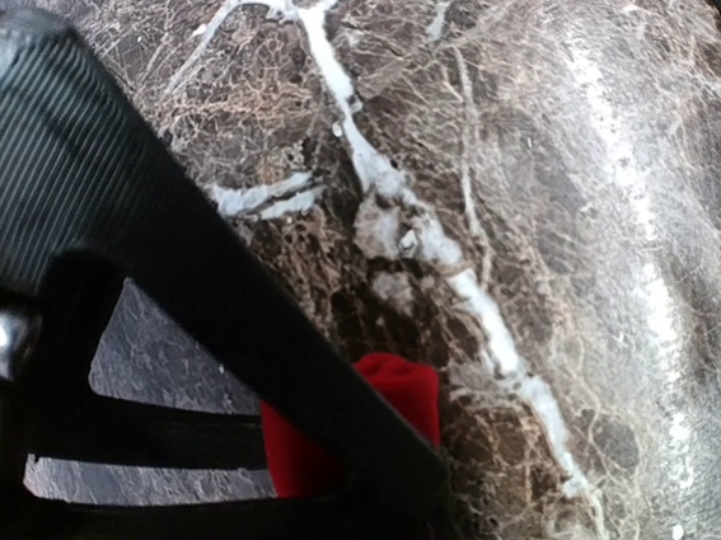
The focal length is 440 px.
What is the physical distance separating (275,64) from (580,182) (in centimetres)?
8.1

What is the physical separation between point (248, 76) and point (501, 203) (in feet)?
0.244

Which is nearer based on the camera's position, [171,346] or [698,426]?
[698,426]

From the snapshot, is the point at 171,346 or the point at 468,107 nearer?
the point at 468,107

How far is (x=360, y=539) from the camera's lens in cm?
6.7

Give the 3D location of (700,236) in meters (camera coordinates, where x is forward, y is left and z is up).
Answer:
(0.072, -0.071, 0.007)

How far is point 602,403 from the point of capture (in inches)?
3.15

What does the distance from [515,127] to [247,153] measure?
0.066 m

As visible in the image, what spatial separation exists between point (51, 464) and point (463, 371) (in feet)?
0.611

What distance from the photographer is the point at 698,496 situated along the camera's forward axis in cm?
7.0

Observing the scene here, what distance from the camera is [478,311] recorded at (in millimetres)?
89

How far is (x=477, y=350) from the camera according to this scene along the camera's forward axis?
0.294ft

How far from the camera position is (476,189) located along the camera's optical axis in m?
0.089

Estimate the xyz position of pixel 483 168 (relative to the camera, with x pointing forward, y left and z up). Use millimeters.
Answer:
(88, -26, 22)

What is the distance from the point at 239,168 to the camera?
110 millimetres

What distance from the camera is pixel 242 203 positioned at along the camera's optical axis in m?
0.109

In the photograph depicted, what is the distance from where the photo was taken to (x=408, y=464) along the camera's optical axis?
2.71 inches

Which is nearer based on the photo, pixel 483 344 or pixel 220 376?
pixel 483 344

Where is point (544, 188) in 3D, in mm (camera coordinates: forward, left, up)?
(84, -38, 17)

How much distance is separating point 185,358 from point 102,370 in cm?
4.3

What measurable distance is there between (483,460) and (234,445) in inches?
2.18
